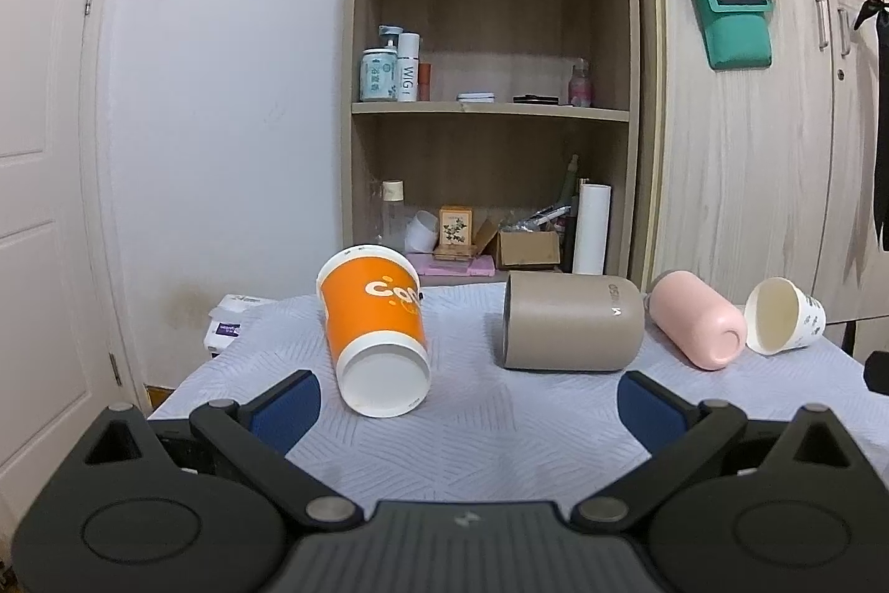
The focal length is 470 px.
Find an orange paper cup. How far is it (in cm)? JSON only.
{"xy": [366, 288], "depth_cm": 33.1}
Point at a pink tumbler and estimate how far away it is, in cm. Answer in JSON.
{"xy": [705, 327], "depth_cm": 34.2}
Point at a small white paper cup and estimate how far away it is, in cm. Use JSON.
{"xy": [785, 318], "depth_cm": 35.9}
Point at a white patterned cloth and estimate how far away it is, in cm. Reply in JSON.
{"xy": [490, 431], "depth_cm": 28.2}
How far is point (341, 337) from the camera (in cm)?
29.4
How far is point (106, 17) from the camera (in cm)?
90.4
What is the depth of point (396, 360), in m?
0.284
